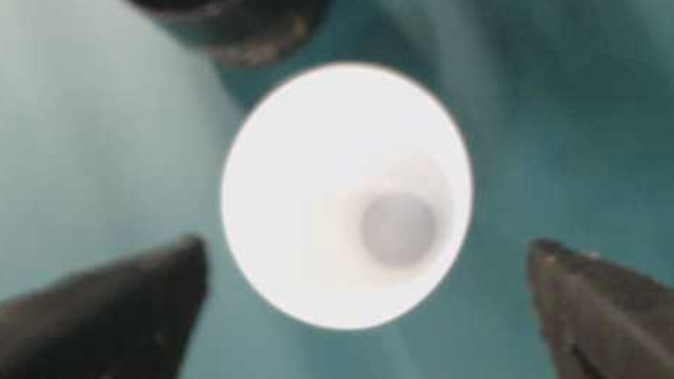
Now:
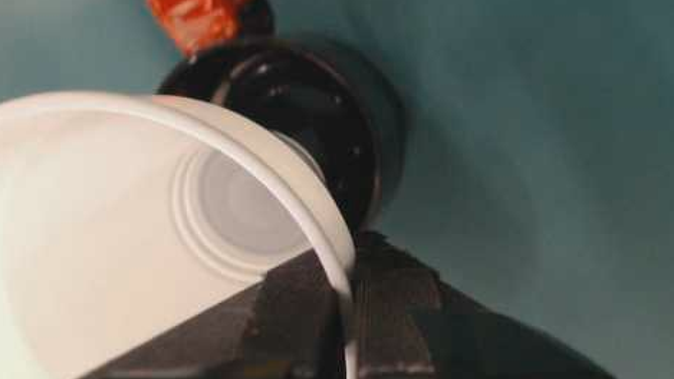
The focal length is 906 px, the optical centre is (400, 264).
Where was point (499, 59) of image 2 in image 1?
out of view
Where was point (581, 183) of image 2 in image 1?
out of view
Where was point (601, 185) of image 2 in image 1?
[497, 0]
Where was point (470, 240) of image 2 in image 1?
[383, 57]
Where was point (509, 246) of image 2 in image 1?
[417, 60]
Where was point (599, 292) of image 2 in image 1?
[500, 95]
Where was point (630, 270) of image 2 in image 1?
[526, 73]
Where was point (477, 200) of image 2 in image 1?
[390, 22]
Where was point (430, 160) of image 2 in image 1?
out of view
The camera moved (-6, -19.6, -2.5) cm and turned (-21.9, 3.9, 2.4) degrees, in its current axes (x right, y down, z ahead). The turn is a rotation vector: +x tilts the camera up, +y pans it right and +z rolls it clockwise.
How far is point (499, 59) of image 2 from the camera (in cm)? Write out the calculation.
In image 1: out of view, so can't triangulate
Estimated depth ≈ 30.2 cm
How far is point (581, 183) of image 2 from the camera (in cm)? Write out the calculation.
In image 1: out of view, so can't triangulate
Estimated depth ≈ 30.8 cm
